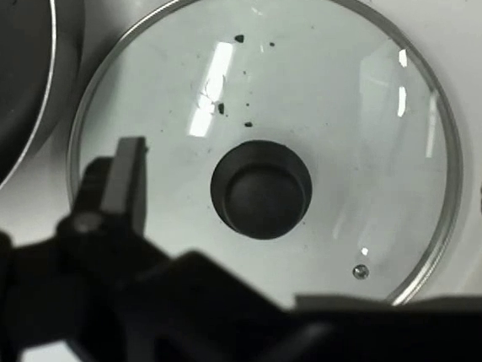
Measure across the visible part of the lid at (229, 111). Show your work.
Physical size: about 24.5 cm
Edges: (107, 57), (455, 213)
Size in the image = sqrt((455 - 107)^2 + (213 - 57)^2) = 381 px
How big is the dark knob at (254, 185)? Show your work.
Physical size: about 5.9 cm
Edges: (217, 167), (305, 211)
Size in the image = sqrt((305 - 217)^2 + (211 - 167)^2) = 98 px
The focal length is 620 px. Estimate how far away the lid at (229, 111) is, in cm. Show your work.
Depth = focal length * physical size / size in the image = 620 * 24.5 / 381 = 39.9 cm
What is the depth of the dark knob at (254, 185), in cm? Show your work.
Depth = focal length * physical size / size in the image = 620 * 5.9 / 98 = 37.3 cm
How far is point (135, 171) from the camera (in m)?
0.138
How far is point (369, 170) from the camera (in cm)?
40.0
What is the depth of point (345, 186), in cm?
40.2
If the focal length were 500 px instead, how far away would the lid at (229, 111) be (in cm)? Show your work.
Depth = focal length * physical size / size in the image = 500 * 24.5 / 381 = 32.2 cm
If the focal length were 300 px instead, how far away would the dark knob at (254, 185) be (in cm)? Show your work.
Depth = focal length * physical size / size in the image = 300 * 5.9 / 98 = 18.1 cm
